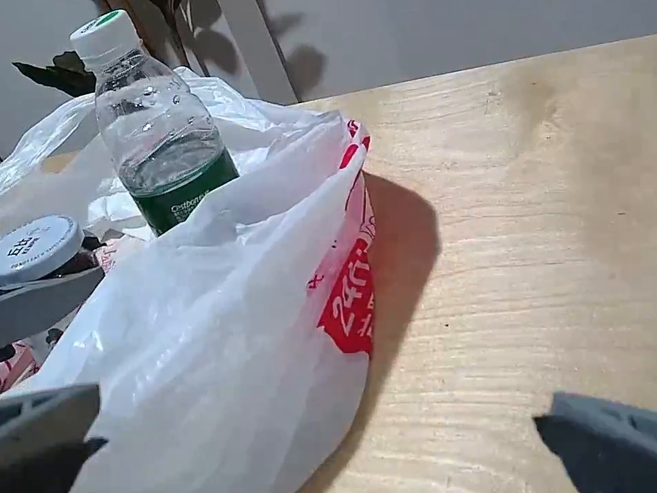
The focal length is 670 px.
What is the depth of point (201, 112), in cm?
37.0
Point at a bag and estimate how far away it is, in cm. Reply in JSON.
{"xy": [223, 340], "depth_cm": 28.4}
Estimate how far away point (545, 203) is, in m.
0.388
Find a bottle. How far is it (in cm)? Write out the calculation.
Location: (168, 154)
Endpoints: (103, 140), (190, 93)
Size in the image = √((190 - 103)² + (140 - 93)²) = 99 px
Real size ≈ 5.2 cm
Distance = focal length · real size / size in the image = 670 · 5.2 / 99 = 35.2 cm
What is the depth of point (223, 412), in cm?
27.6
